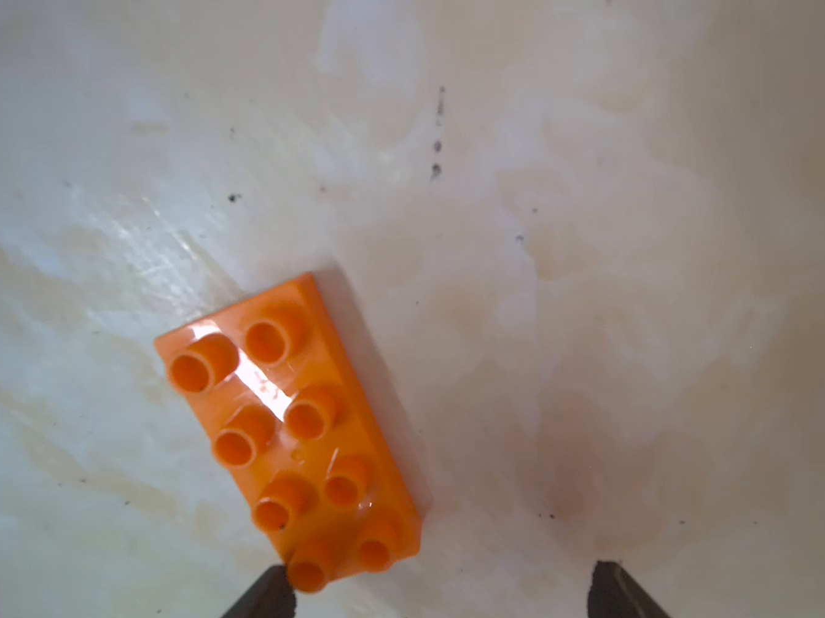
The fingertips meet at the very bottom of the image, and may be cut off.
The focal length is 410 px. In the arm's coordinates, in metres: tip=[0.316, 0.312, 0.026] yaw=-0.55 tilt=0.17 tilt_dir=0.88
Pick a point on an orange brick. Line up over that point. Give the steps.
Orange brick: at (257, 364)
Going straight down, the gripper lands at: (439, 543)
Gap right in the image ~ -0.037 m
Gap up in the image ~ 0.050 m
Image right, in the arm's axes = (cos(yaw), sin(yaw)) = (cos(-0.55), sin(-0.55)) = (0.853, -0.523)
Image up, in the arm's axes = (-sin(yaw), cos(yaw)) = (0.523, 0.853)
Move = gap right * image right + gap up * image up = -0.037 * (0.853, -0.523) + 0.050 * (0.523, 0.853) = (-0.005, 0.062) m
New position = tip + move = (0.316, 0.312) + (-0.005, 0.062) = (0.311, 0.374) m
Distance to move = sqrt((-0.005)**2 + 0.062**2) = 0.062 m
Lined up before the move (within 0.02 m)? 0.062 >= 0.02, so no
